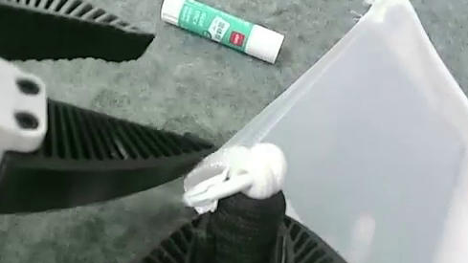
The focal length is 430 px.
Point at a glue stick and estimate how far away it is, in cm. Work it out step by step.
Location: (182, 11)
Edges: (163, 4), (279, 49)
Size in pixels = √((279 - 163)² + (49 - 4)²) = 124 px
Real size ≈ 8.5 cm
Distance = focal length × real size / size in pixels = 430 × 8.5 / 124 = 29.5 cm
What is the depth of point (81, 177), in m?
0.119
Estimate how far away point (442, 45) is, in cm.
38.9
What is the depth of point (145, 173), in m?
0.139
